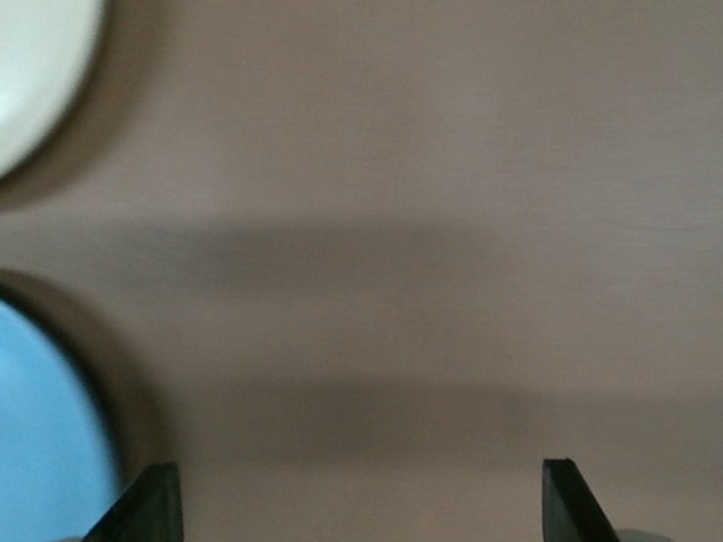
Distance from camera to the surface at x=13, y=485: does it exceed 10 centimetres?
yes
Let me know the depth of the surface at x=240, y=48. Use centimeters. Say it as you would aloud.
twenty-six centimetres
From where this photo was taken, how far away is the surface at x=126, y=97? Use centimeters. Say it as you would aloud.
twenty-seven centimetres
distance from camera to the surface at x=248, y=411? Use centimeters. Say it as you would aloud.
twenty-seven centimetres
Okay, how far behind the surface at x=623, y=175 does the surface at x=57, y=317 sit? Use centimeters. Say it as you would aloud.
five centimetres
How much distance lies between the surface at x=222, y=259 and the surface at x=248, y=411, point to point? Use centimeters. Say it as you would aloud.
seven centimetres
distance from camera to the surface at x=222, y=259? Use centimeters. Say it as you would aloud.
twenty-seven centimetres
